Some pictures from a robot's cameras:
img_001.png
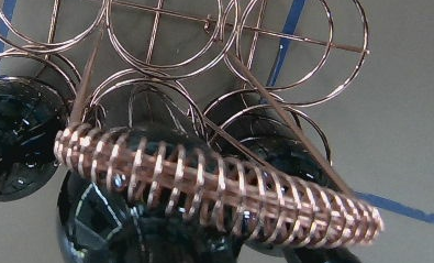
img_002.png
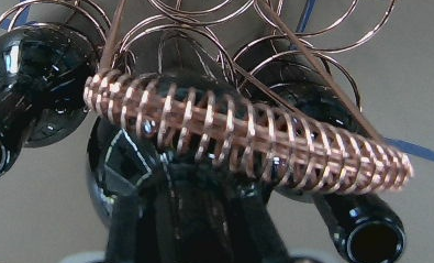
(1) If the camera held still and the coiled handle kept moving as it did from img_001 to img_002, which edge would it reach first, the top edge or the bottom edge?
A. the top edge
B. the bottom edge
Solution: A.
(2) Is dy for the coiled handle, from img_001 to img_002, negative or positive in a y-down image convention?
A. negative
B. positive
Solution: A.
